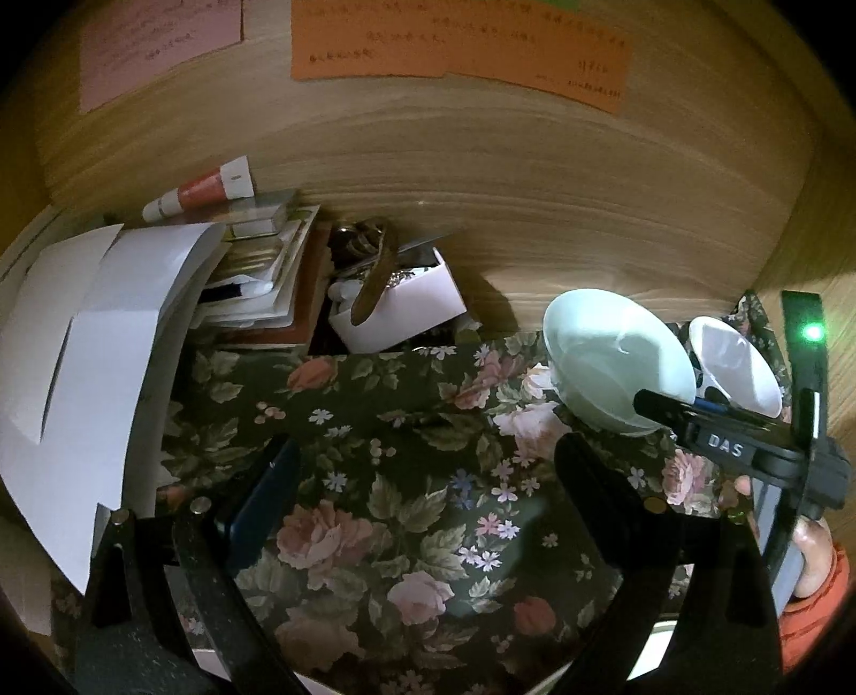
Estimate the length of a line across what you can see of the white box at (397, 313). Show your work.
Real size: about 7.0 cm
Edges: (346, 346), (452, 278)
Apparent size = sqrt((452 - 346)^2 + (346 - 278)^2) = 126 px
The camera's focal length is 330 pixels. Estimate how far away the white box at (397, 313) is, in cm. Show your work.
Depth = focal length * real size / apparent size = 330 * 7.0 / 126 = 18.3 cm
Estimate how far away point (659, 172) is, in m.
0.184
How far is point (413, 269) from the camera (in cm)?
17.1
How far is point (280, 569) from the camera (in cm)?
14.6
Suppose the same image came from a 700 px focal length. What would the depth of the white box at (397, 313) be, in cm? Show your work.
Depth = focal length * real size / apparent size = 700 * 7.0 / 126 = 38.9 cm
